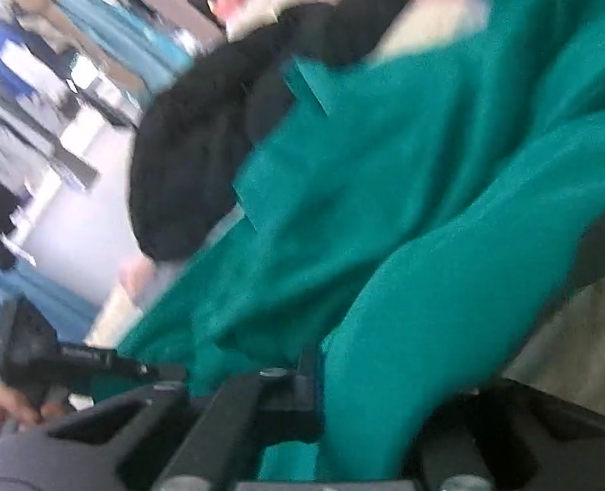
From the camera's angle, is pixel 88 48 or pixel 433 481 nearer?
pixel 433 481

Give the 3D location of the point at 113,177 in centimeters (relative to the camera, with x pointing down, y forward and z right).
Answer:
(-33.3, 223.3, -93.8)

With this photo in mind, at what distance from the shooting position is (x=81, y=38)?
1.511m

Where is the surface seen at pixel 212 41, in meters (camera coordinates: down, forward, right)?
(-0.798, 1.744, -0.359)

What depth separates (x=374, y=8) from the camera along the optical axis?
0.709m

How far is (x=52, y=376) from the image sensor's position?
1.269ft

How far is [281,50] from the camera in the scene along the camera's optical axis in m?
0.929

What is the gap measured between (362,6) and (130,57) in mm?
1217

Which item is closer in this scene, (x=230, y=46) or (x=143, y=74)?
(x=230, y=46)

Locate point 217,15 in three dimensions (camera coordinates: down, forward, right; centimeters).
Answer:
(-98.7, 188.0, -37.3)

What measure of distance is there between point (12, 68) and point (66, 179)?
2.244 feet

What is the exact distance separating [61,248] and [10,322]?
2.093 m

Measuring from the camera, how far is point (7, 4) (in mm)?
1346

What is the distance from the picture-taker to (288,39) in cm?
93.3

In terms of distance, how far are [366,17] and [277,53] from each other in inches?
10.22

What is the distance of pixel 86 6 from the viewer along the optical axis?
1.486m

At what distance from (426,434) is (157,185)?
0.839 meters

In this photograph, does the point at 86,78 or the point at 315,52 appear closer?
the point at 315,52

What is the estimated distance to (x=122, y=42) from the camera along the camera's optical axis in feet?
5.199

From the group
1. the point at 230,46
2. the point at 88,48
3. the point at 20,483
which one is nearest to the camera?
the point at 20,483

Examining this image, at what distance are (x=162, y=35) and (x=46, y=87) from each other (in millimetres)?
593

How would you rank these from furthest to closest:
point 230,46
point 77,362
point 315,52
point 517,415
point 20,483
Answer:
point 230,46 → point 315,52 → point 77,362 → point 517,415 → point 20,483

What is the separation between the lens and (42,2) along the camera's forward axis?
139.0cm
